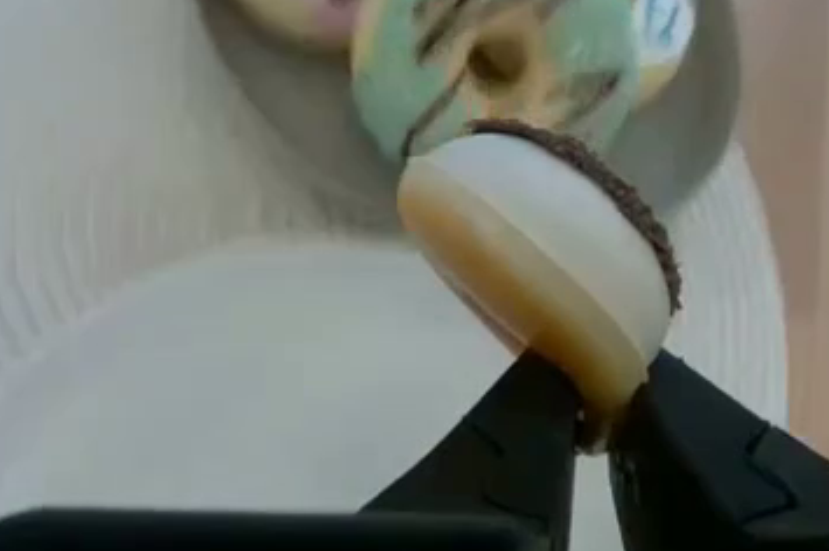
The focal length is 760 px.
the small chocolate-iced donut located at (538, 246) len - 39 millimetres
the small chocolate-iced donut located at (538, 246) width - 22 millimetres
